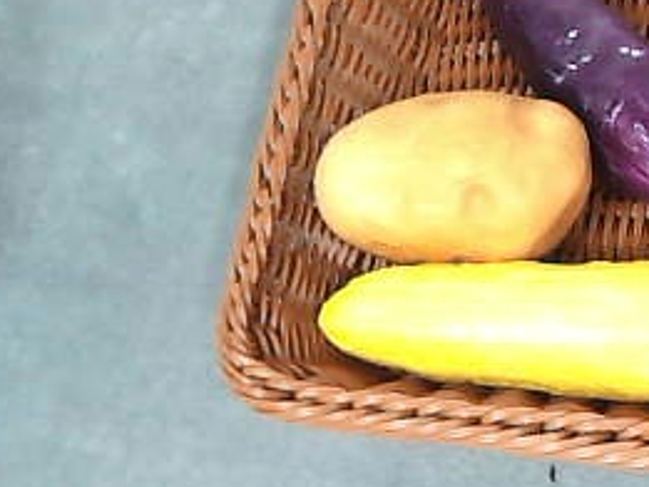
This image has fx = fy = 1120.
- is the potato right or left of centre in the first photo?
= right
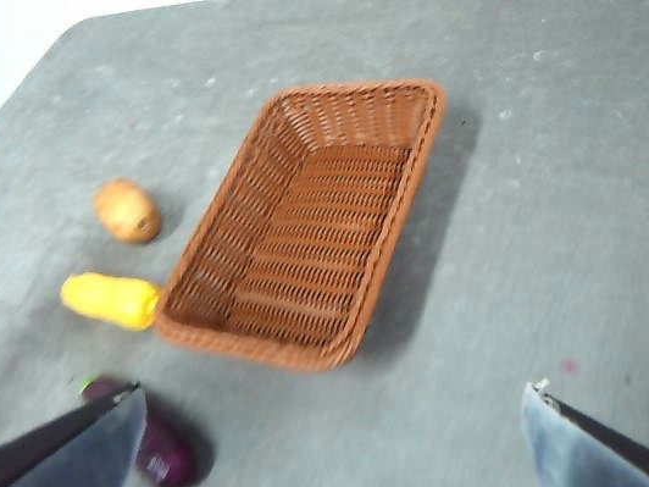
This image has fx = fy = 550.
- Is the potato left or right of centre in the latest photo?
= left
